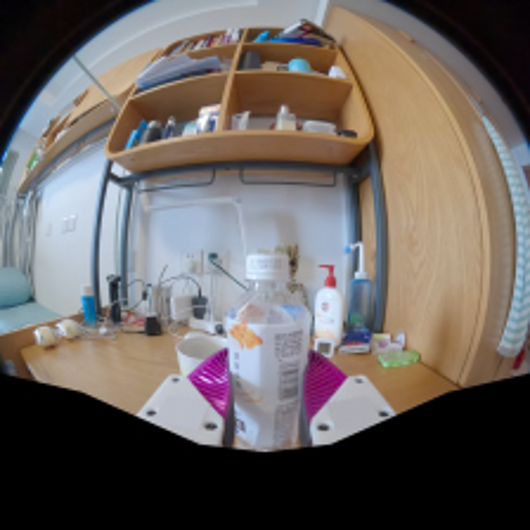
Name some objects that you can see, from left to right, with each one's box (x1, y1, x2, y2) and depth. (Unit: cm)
- white mug: [175, 331, 227, 376]; 28.9 cm
- white power strip: [189, 317, 222, 334]; 56.9 cm
- white pump bottle: [315, 265, 343, 348]; 43.7 cm
- blue cylindrical bottle: [345, 241, 374, 331]; 52.2 cm
- green soap packet: [379, 350, 419, 367]; 31.3 cm

